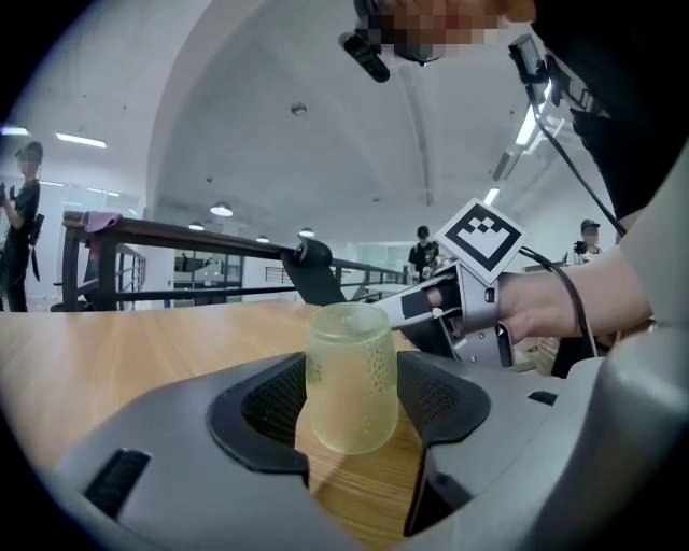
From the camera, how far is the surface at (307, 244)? About 78.2 centimeters.
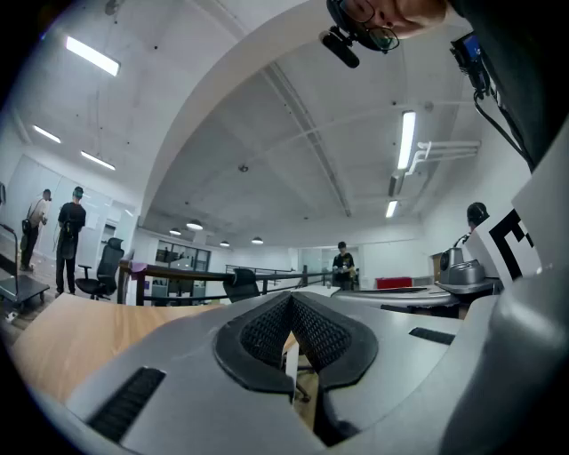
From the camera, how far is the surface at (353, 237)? About 517.3 centimeters.
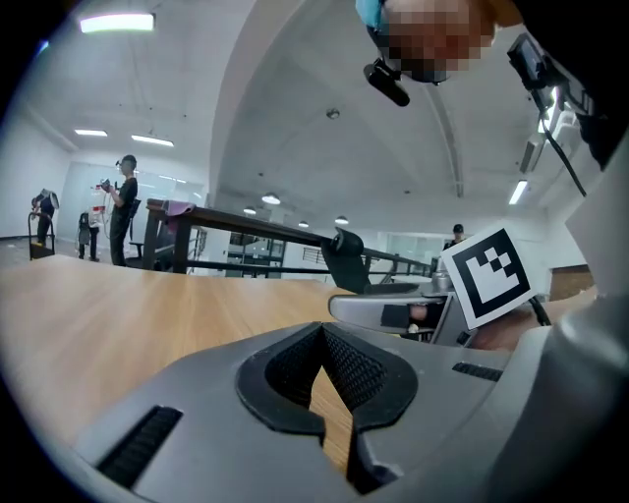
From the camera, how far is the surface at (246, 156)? About 330.1 centimeters.
